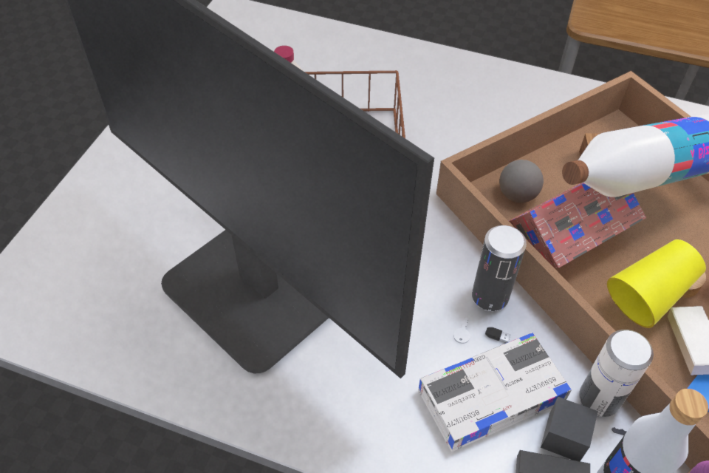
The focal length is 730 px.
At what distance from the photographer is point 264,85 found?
0.648m

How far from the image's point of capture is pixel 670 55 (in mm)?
1811

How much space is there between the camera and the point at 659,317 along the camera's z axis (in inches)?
37.71

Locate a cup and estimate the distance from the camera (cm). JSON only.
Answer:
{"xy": [656, 282], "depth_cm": 95.0}

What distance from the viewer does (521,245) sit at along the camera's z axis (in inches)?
36.43

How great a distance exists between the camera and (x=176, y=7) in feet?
2.241

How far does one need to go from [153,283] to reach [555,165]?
0.662m

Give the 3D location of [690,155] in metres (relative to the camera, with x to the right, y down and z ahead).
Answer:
(0.463, -0.111, 1.002)

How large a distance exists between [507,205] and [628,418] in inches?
14.52

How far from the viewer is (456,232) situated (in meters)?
1.109

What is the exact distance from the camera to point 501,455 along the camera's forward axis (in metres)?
0.894

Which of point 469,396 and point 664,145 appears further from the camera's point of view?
point 664,145

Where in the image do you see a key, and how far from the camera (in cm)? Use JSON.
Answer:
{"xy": [462, 333], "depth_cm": 99.6}

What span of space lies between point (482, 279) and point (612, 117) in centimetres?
48.2

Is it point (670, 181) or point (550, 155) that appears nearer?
point (670, 181)

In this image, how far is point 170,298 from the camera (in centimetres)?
102.5

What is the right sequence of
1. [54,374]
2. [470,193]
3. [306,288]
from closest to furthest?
[306,288] → [54,374] → [470,193]

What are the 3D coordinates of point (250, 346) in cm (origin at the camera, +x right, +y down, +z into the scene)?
(-13.9, 14.7, 97.3)

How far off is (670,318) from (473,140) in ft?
1.408
